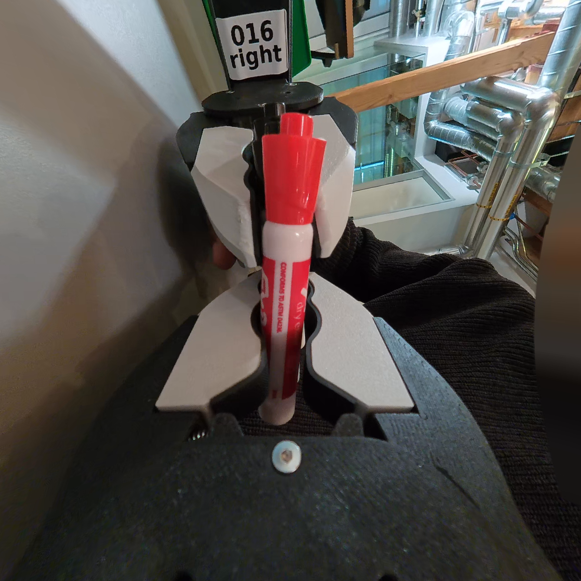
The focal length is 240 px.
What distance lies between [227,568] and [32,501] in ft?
0.219

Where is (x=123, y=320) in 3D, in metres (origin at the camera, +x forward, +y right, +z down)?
(0.102, -0.070, 0.012)

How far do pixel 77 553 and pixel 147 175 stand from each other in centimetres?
14.3

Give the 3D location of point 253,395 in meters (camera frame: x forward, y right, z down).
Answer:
(0.072, -0.011, 0.031)

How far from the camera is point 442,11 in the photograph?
317.1 cm

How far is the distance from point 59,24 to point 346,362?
0.540ft

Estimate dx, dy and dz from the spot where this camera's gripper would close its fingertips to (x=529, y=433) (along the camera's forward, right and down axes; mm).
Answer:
(67, 209, 133)

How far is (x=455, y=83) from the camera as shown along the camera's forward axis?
2.207 metres

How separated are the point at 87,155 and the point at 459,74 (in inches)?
125.92

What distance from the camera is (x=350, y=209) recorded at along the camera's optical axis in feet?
11.998

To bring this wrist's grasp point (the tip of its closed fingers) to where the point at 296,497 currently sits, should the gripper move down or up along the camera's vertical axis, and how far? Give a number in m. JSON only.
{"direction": "down", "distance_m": 0.047}

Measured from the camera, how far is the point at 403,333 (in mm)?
296

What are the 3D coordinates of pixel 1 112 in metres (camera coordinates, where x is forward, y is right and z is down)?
(0.072, -0.085, -0.052)

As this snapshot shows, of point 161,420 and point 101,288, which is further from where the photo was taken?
point 101,288

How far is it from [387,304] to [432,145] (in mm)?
4658

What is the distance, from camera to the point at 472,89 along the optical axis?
2432mm

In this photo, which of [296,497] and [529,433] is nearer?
[296,497]

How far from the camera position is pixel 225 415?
0.060m

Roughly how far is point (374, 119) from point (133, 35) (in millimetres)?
5989

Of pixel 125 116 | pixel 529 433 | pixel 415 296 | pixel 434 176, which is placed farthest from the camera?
pixel 434 176

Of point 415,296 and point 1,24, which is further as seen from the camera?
point 415,296

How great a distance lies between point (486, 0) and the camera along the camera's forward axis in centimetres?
257.9

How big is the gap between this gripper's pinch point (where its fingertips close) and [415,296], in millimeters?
250

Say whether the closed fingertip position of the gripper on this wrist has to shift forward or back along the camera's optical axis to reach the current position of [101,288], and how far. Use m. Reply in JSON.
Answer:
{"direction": "back", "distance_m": 0.051}

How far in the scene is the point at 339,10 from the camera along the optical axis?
1.196 meters

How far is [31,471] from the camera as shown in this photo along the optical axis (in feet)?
0.216

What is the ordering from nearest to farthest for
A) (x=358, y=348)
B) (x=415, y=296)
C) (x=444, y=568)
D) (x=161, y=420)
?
1. (x=444, y=568)
2. (x=161, y=420)
3. (x=358, y=348)
4. (x=415, y=296)
